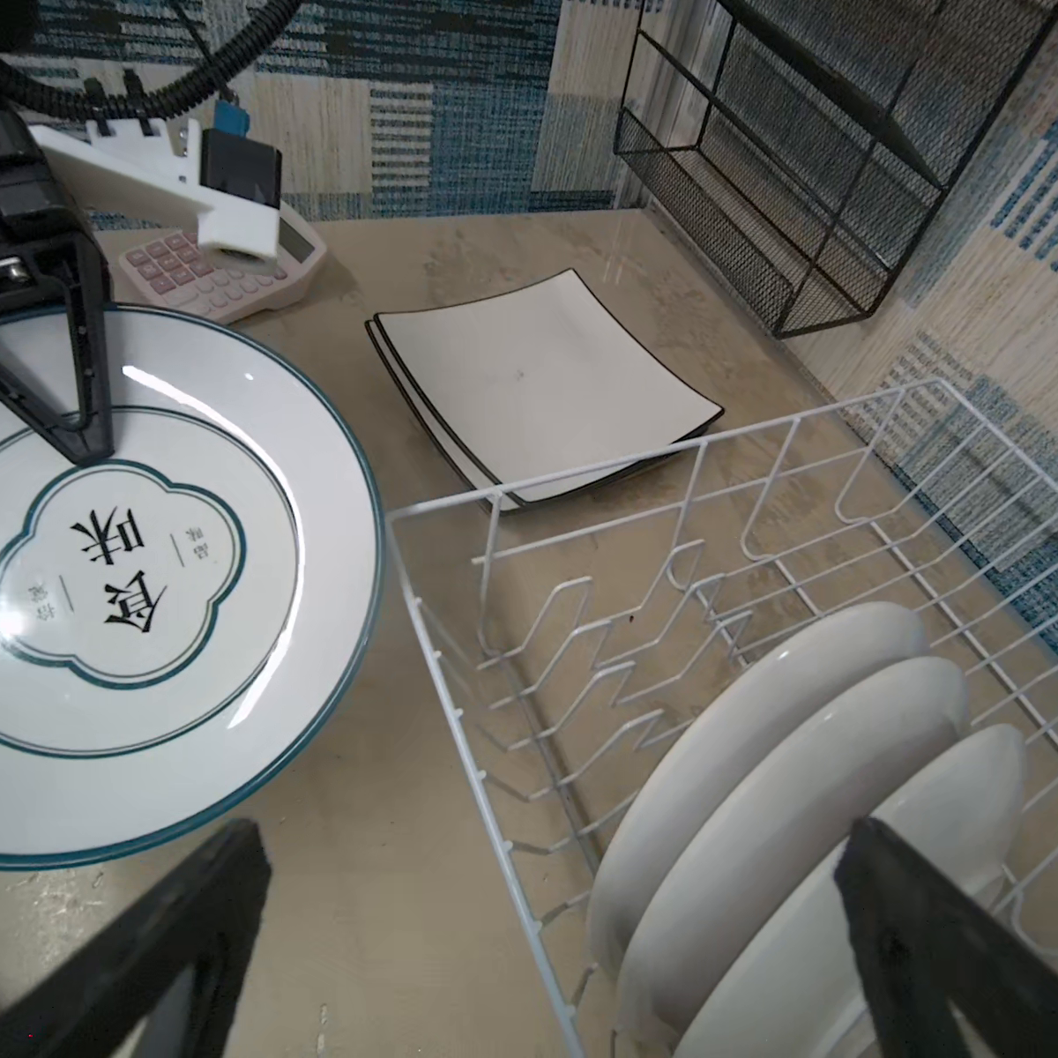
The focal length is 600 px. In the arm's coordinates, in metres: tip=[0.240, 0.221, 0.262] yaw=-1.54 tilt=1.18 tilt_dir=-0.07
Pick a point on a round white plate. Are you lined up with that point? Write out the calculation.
Round white plate: at (43, 651)
Going straight down, the gripper lands at: (433, 994)
Gap right in the image ≈ -0.163 m
Gap up in the image ≈ 0.090 m
Image right, in the arm's axes = (cos(yaw), sin(yaw)) = (cos(-1.54), sin(-1.54)) = (0.031, -1.000)
Image up, in the arm's axes = (-sin(yaw), cos(yaw)) = (1.000, 0.031)
Move = gap right * image right + gap up * image up = -0.163 * (0.031, -1.000) + 0.090 * (1.000, 0.031) = (0.085, 0.166) m
Target = tip + move = (0.240, 0.221) + (0.085, 0.166) = (0.325, 0.387) m
Distance to move = sqrt(0.085^2 + 0.166^2) = 0.186 m
Lined up (within 0.02 m)? 0.186 >= 0.02, so no
